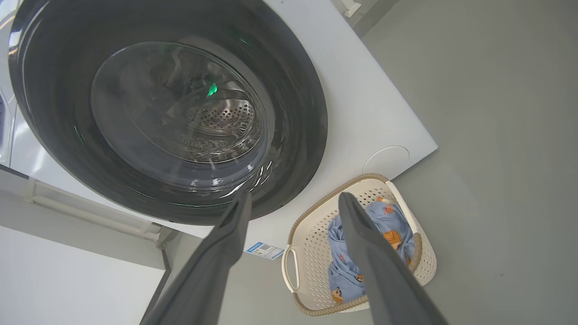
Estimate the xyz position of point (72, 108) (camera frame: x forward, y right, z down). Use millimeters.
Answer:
(329, -332, -110)

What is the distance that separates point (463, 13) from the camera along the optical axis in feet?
2.11

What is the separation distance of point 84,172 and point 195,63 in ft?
0.96

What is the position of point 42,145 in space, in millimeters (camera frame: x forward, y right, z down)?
(353, -409, -57)

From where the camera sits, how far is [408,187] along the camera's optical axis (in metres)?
0.54

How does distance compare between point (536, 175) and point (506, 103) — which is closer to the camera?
point (536, 175)

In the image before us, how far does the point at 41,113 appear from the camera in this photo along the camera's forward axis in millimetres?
312

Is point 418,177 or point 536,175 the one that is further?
point 418,177

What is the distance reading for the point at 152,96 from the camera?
378 mm

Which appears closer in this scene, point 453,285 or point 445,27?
point 453,285

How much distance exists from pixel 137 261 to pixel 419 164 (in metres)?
1.83

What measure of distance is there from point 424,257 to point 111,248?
1.94 m

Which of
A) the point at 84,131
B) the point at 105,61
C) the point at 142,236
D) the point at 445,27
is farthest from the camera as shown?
the point at 142,236

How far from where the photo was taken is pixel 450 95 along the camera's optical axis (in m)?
0.56

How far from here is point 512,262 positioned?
0.34 m

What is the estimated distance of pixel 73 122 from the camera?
34.4cm

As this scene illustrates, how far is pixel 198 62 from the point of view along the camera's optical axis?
1.129 feet

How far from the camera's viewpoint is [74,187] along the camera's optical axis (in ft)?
1.50

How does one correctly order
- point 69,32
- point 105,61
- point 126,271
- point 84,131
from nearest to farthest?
point 69,32 → point 105,61 → point 84,131 → point 126,271

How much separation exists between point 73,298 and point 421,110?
2.24m

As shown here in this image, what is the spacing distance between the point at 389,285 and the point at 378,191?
471 mm

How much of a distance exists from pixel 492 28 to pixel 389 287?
0.82 metres

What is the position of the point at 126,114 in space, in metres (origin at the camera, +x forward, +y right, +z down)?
(0.386, -0.285, -0.116)
